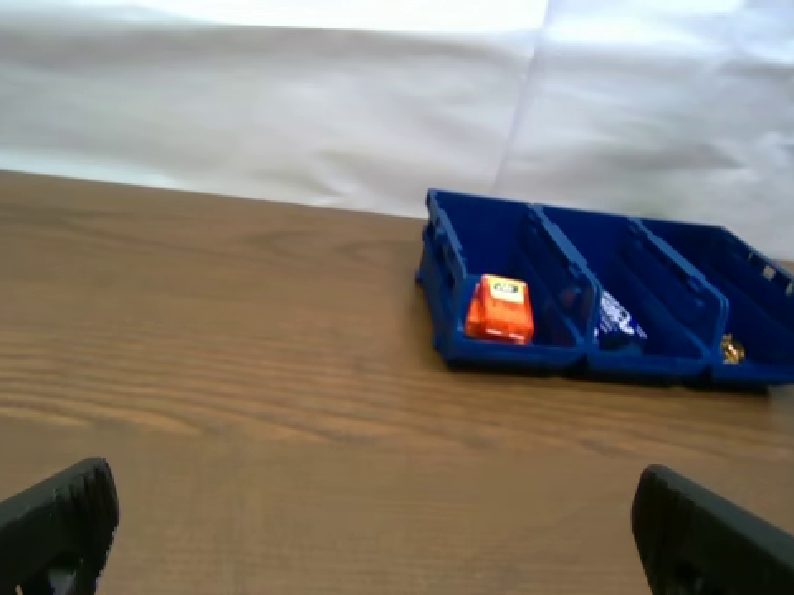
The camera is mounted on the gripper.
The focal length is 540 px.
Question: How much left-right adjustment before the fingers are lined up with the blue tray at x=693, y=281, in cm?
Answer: right 22.7

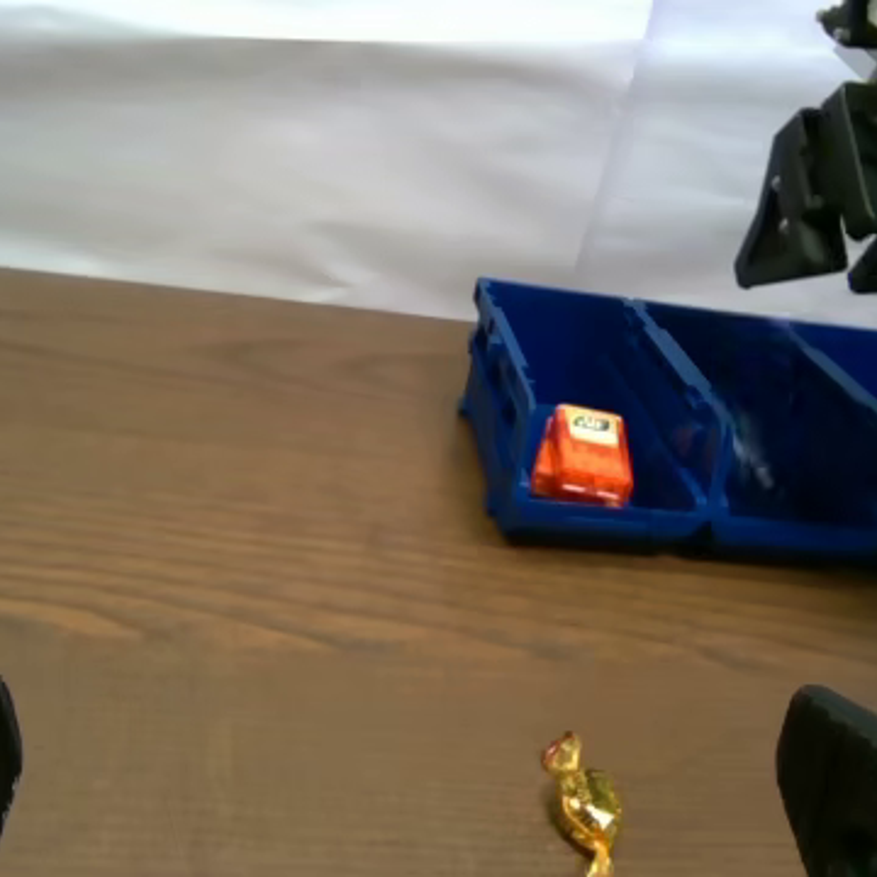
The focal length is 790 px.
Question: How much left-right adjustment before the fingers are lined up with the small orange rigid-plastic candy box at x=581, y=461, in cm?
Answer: right 7.9

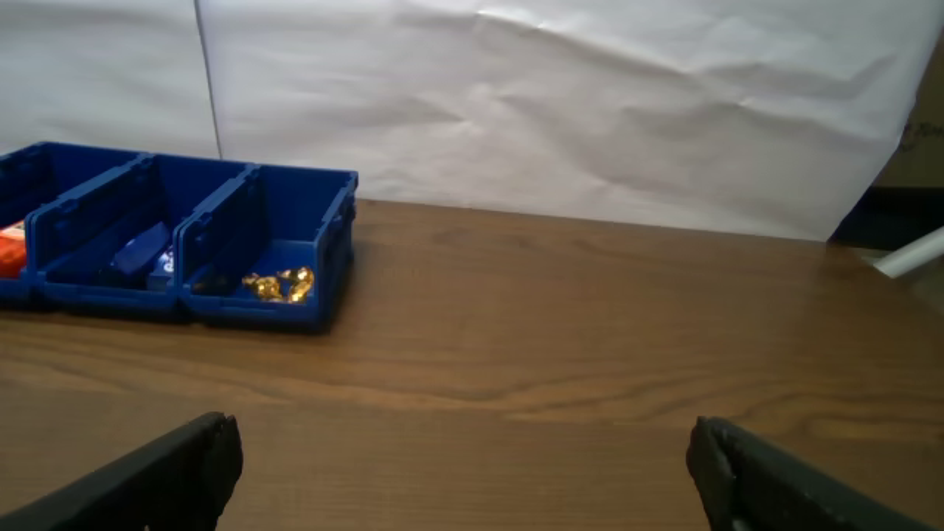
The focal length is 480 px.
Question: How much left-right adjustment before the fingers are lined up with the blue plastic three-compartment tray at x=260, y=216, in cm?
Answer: left 20.4

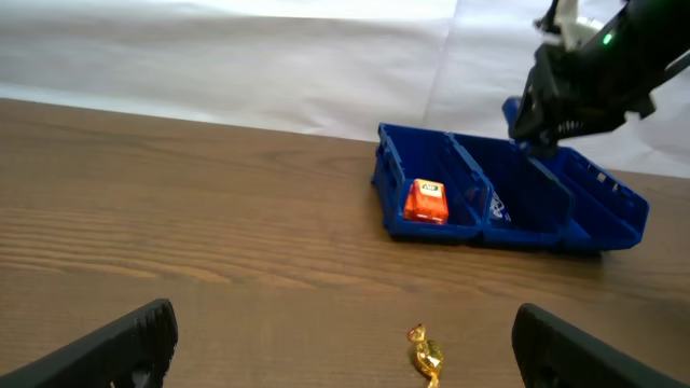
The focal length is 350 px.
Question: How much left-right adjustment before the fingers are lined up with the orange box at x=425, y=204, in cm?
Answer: right 7.9

